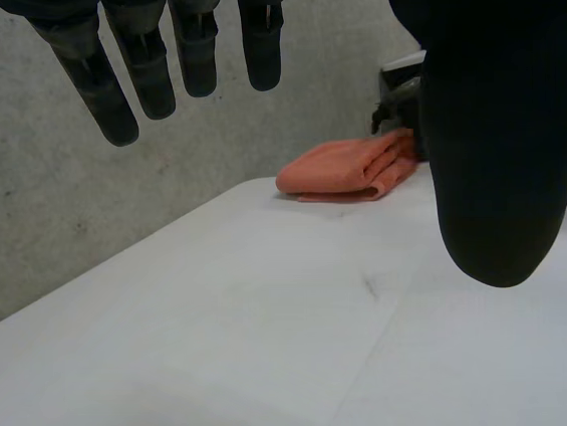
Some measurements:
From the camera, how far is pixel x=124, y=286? ~55.7 cm
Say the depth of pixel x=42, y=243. ~61.4 cm
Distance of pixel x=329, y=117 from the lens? ~134.7 cm
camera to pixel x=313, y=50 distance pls ~126.2 cm
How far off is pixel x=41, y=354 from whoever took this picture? ~43.6 cm
